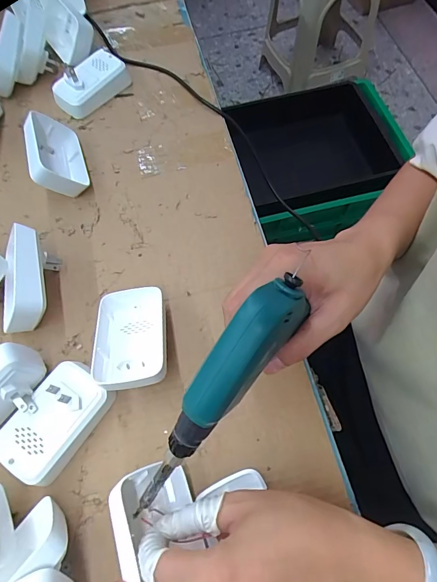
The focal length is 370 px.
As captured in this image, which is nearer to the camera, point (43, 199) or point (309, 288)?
point (309, 288)

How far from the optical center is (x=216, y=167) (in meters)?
0.430

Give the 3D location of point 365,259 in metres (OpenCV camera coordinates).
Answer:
(0.106, -0.023, 0.270)

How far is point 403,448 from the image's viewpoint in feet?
1.116

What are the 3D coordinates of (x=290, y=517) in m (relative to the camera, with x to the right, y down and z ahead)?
(0.043, 0.136, 0.226)

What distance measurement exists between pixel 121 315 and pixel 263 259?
153 mm

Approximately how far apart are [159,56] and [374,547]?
0.564 m

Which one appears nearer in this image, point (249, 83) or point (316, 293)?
point (316, 293)

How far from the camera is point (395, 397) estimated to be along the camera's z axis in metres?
0.329

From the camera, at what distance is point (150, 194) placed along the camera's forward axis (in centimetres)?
41.5

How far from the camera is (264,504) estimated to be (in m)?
0.236

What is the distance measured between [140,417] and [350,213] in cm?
81.4

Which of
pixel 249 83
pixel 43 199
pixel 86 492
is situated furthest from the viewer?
pixel 249 83

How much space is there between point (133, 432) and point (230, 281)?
163 mm

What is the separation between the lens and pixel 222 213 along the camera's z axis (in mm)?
399

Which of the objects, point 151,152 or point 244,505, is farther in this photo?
point 151,152

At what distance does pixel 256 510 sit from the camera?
0.761ft

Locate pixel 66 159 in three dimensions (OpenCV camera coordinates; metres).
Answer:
(-0.176, -0.153, 0.435)

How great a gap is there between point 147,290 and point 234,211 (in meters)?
0.130

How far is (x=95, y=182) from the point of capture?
425 mm

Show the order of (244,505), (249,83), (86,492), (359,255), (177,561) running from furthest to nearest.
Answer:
(249,83)
(86,492)
(359,255)
(244,505)
(177,561)

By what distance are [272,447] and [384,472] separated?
8.40 inches

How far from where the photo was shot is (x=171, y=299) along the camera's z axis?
0.366 metres
